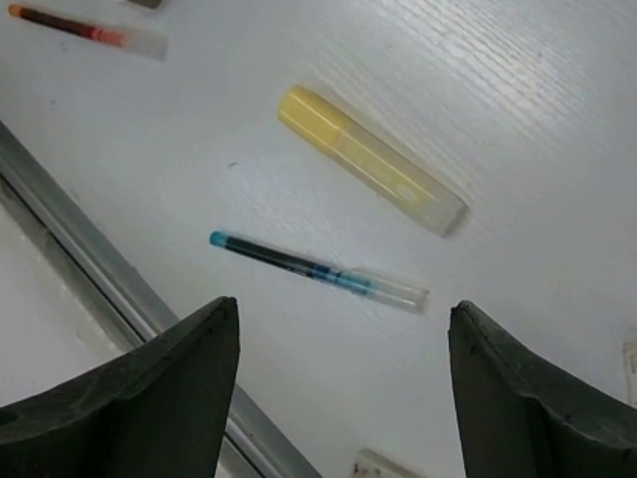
Camera distance of the point at (19, 239) in centimetres? No need to be exact. Don't use digits.
Forty-seven centimetres.
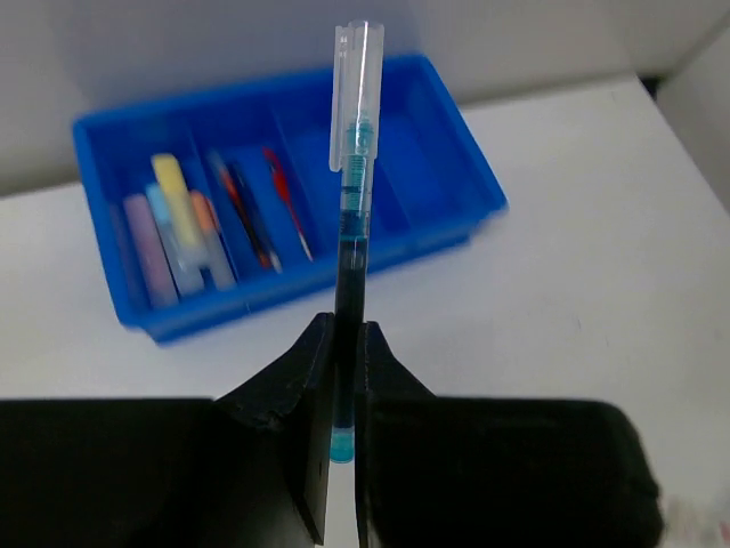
Camera distance of the point at (396, 314) in centimetres? No need to be exact. Don't use digits.
Forty-five centimetres.
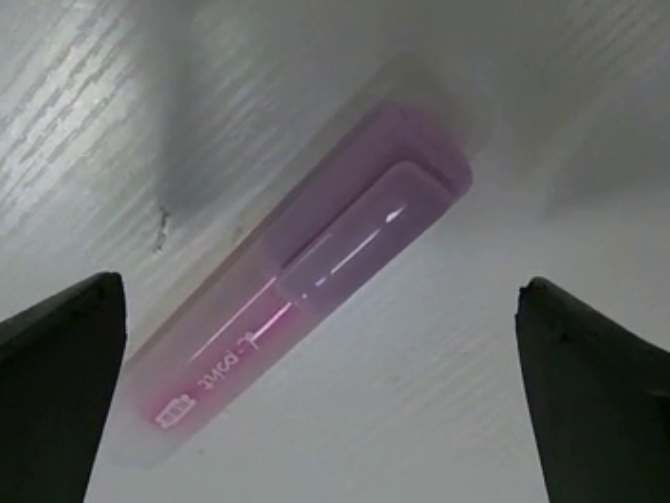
Camera distance of the point at (124, 155) in centimetres? No need to be exact. Don't use digits.
Fifteen centimetres.
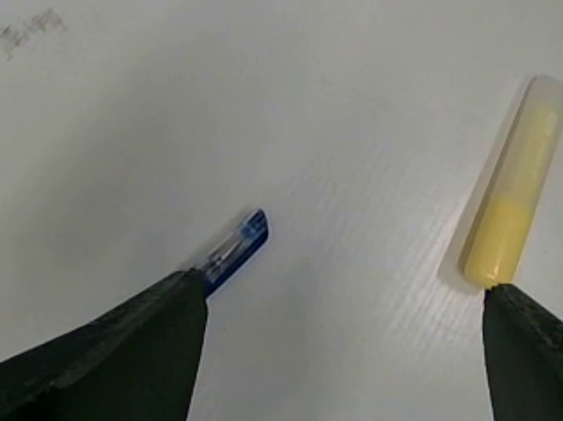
Camera distance of the point at (127, 75) in centimetres? No need to be exact. Don't use digits.
Twenty-nine centimetres.
